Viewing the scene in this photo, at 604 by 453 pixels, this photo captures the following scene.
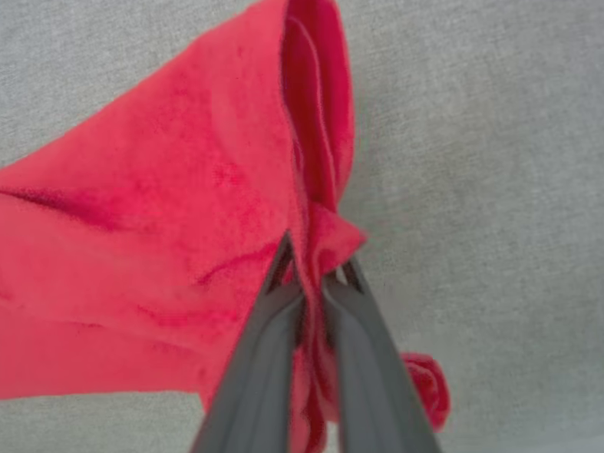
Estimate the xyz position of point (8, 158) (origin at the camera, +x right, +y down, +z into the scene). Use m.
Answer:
(-0.163, -0.038, 0.208)

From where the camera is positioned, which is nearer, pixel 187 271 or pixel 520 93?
pixel 520 93

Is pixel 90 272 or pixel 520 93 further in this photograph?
pixel 90 272

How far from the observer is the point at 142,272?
0.615 ft

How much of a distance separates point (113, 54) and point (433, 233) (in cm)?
18.4

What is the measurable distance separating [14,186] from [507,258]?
0.249 metres

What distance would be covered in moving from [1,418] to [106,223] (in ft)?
0.479

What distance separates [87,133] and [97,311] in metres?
0.089

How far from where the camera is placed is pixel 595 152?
15.0 cm

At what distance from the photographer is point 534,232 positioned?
156mm

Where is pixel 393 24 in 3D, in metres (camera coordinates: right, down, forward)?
(0.041, -0.091, 0.166)

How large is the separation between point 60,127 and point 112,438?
172mm

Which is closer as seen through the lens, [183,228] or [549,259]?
[549,259]

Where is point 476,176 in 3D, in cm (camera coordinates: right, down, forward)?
(7.5, -2.1, 16.0)

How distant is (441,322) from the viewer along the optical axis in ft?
0.542

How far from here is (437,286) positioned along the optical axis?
0.165 meters

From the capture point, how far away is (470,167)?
16.0cm

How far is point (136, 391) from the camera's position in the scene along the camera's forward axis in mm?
201

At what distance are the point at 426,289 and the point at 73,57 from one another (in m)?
0.217

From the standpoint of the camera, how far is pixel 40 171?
0.194 meters

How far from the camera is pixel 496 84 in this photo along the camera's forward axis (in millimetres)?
157
